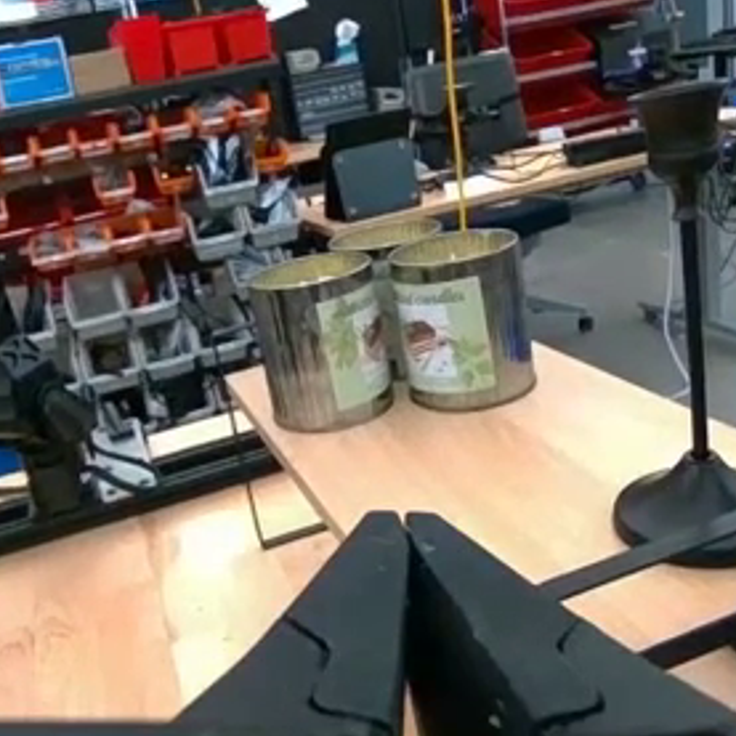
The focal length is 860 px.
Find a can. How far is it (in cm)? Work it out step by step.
Location: (458, 285)
Edge pixels: (399, 330), (525, 312)
Apparent size = sqrt((525 - 399)^2 + (330 - 312)^2) = 127 px
Real size: about 7.3 cm
Distance = focal length * real size / apparent size = 860 * 7.3 / 127 = 49.4 cm
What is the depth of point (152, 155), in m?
2.401
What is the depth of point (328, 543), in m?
0.683
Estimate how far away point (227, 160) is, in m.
2.403
